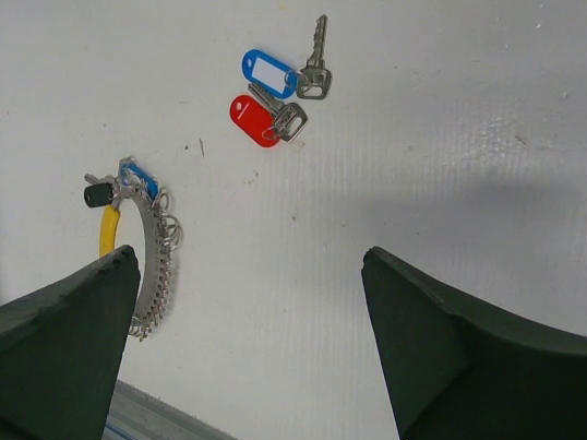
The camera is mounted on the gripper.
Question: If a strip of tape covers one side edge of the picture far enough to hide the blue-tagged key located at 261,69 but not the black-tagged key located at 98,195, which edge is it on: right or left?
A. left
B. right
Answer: B. right

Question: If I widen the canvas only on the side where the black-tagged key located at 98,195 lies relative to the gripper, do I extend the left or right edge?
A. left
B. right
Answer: A. left

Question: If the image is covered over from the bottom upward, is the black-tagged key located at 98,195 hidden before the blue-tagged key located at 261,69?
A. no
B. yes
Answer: B. yes

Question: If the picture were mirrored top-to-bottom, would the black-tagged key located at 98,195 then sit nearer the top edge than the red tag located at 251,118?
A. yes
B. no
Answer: A. yes

